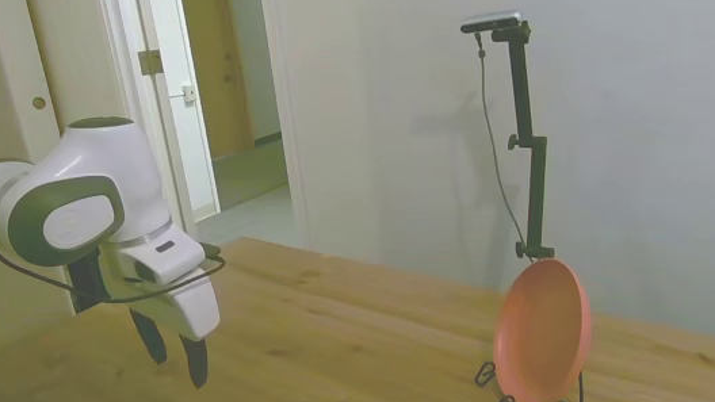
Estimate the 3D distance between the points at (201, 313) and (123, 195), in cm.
15.7
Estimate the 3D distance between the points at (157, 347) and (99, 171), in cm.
29.7
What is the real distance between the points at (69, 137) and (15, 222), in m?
0.105
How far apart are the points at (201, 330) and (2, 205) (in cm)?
24.3
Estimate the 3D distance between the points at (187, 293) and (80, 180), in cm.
16.5
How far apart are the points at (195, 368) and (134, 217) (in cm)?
21.5
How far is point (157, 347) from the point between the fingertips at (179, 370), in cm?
4.6
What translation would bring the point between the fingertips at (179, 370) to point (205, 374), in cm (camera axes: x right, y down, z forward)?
4.1, -0.6, -3.0
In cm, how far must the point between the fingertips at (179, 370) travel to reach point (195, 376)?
5.4
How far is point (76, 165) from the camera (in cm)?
53.7
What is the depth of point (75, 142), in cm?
54.9
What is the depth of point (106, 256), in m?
0.612
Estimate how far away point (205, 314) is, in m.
0.602
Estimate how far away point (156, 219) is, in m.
0.606
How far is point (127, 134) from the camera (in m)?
0.572
